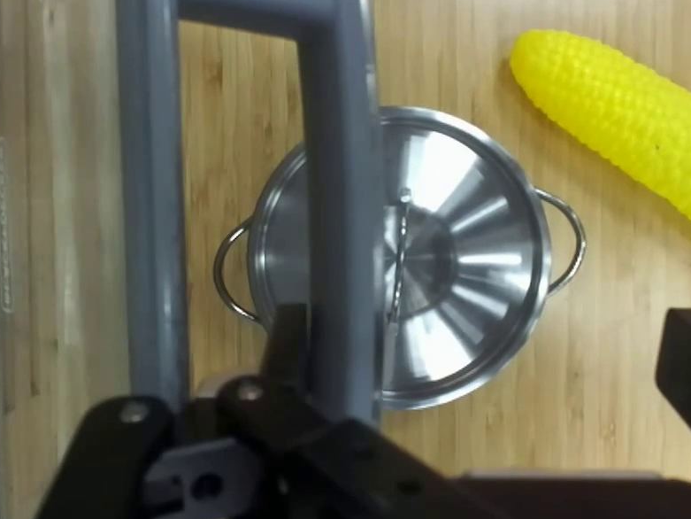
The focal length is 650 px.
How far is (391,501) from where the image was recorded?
0.270 feet

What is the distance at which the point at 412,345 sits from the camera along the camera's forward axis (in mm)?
260

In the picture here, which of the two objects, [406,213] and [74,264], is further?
[74,264]

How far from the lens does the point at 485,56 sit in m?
0.311

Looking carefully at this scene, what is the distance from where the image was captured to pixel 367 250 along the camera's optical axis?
0.140 metres

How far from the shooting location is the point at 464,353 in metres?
0.261

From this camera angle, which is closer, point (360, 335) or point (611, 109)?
point (360, 335)

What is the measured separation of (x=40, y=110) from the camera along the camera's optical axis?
322 millimetres

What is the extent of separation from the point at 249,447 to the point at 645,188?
27.0cm

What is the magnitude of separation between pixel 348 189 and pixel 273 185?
12.4cm

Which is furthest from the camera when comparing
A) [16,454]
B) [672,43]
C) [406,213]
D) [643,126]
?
[16,454]

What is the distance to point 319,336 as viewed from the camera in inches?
5.73

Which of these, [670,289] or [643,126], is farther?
[670,289]

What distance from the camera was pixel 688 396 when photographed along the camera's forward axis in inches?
5.72

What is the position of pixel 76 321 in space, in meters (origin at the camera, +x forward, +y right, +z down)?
(0.331, -0.134, 0.031)

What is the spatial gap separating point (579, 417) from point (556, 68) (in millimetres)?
170

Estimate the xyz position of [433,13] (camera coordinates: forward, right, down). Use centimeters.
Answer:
(31.1, 4.3, -11.9)

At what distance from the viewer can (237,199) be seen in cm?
32.4

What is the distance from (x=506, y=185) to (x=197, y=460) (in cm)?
18.2

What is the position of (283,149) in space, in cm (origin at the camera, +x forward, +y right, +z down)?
(32.1, -3.0, -5.5)

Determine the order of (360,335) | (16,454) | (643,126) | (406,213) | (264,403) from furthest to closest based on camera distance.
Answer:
(16,454), (643,126), (406,213), (360,335), (264,403)

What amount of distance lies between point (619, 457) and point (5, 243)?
32.2 cm

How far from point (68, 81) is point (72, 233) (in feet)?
0.246
